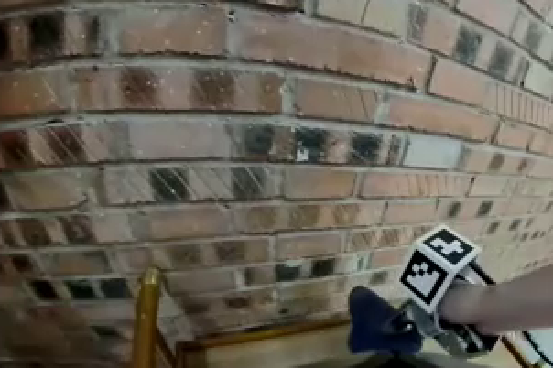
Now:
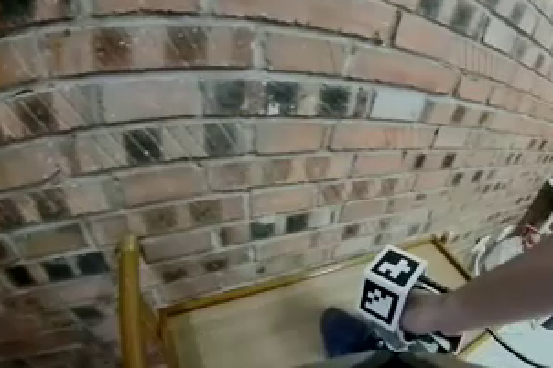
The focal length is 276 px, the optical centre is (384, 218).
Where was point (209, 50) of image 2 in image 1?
[237, 94]
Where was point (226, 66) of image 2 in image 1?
[253, 111]
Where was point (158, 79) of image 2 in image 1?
[185, 121]
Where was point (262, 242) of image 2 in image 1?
[287, 284]
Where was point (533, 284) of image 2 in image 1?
moved
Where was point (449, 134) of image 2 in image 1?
[486, 182]
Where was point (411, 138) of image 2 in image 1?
[445, 186]
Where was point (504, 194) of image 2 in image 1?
[543, 242]
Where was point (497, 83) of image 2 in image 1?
[537, 129]
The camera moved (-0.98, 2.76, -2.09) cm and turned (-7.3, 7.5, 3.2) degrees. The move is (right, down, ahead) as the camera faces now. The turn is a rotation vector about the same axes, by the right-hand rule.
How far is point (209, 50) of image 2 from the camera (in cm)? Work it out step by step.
Match in image 1: (237, 94)
Lens distortion: too large to triangulate
Depth by eye: about 25.1 cm
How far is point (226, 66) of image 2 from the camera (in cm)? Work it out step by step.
Match in image 1: (253, 111)
Lens distortion: too large to triangulate
Depth by eye: about 27.4 cm
